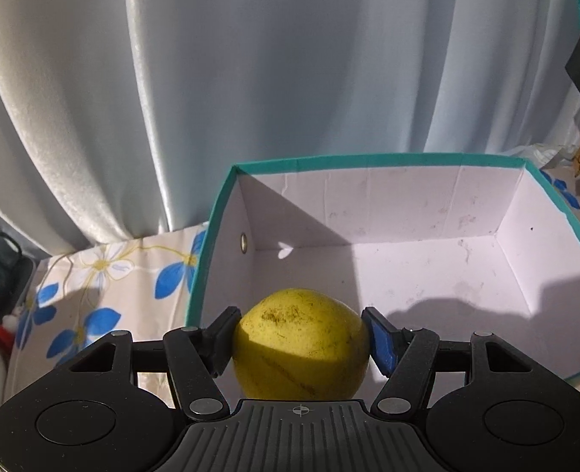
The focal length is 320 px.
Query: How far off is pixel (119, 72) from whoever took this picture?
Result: 23.0 cm
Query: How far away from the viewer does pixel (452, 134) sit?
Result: 38.1 cm
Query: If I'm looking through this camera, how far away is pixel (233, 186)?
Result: 26.0 cm
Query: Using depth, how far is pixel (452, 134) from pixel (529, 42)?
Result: 18.5 cm
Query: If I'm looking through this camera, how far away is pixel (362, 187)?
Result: 27.9 cm
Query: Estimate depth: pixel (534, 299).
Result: 24.2 cm
